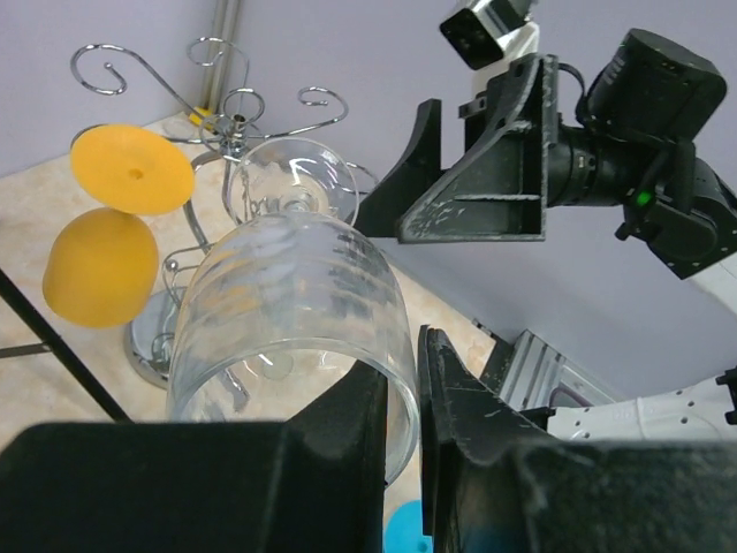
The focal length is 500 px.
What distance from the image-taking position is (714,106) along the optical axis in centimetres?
28.9

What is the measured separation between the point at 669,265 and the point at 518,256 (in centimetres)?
48.4

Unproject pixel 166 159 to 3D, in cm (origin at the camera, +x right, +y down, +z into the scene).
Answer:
(-14.2, -8.3, 36.5)

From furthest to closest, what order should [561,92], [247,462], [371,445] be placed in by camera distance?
[561,92] → [371,445] → [247,462]

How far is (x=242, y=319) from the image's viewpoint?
0.126 meters

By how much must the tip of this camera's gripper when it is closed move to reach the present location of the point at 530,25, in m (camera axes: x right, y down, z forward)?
(0.090, -0.178, 0.158)

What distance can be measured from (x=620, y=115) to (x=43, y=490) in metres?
0.344

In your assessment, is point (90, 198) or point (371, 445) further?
point (90, 198)

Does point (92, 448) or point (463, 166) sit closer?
point (92, 448)

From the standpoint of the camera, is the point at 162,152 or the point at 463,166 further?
the point at 162,152

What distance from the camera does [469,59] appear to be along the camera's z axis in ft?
1.090

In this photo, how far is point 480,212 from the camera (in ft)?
0.884

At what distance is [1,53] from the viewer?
1.997 ft

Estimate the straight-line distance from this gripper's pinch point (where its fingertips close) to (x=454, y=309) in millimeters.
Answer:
738

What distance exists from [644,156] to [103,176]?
361 millimetres

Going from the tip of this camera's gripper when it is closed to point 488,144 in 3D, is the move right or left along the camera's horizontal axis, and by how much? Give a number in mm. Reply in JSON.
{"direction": "right", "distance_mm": 52}

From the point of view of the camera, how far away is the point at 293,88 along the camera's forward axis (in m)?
0.879

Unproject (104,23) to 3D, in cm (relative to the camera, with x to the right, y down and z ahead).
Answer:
(-35.2, -33.9, 69.3)

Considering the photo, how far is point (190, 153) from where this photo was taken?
0.879 meters

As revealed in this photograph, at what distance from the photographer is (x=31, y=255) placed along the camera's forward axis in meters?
0.653

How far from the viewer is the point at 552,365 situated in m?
0.872

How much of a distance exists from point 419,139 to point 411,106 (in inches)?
18.56

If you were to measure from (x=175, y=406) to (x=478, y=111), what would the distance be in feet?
0.895

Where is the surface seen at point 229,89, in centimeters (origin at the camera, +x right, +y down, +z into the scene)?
(-25.5, -34.7, 94.4)

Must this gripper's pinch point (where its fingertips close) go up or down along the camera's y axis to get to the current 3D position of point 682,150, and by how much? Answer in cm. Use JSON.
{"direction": "up", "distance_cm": 10.2}

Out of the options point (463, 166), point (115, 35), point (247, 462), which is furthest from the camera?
point (115, 35)

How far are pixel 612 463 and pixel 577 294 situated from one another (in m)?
0.851
